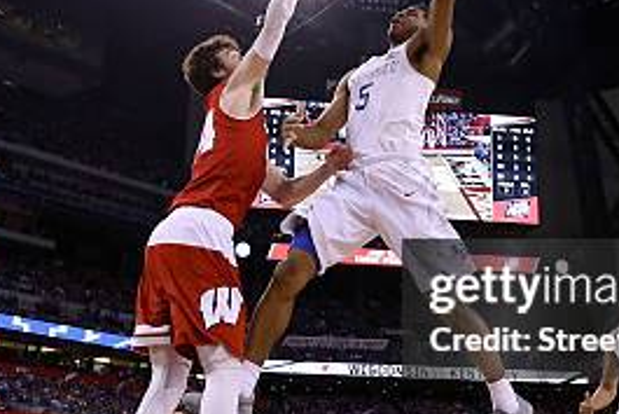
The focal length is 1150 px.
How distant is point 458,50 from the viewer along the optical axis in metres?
28.9

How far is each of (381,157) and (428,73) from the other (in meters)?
0.42

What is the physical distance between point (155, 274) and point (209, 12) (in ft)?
85.7

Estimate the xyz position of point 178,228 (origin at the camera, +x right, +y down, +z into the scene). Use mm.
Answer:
(-520, 83, 4558)

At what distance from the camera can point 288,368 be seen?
32.2 meters

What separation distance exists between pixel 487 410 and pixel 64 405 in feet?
38.7

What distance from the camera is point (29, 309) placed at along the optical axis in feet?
99.1

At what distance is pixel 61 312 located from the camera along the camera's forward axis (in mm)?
31125

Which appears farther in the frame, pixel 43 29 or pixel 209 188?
pixel 43 29

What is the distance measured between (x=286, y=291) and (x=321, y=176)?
0.57 metres

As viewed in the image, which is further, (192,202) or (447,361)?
(447,361)

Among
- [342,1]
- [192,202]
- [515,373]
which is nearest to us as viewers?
[192,202]

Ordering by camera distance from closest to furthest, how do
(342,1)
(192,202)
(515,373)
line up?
(192,202)
(342,1)
(515,373)

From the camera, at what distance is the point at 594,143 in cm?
2786

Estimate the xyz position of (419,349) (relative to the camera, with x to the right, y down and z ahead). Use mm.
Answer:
(3068, 3982, 32572)

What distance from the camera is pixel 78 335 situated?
101 feet

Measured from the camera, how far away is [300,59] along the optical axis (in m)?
30.1

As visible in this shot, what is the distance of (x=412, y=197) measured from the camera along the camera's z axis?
4821 mm

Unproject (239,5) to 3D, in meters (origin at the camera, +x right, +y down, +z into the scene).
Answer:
(-1.80, -5.16, 29.25)

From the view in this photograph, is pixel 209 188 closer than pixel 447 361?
Yes

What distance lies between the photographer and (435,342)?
108 ft

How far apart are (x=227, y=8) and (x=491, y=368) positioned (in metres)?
24.8

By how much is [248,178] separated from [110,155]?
30.1 meters
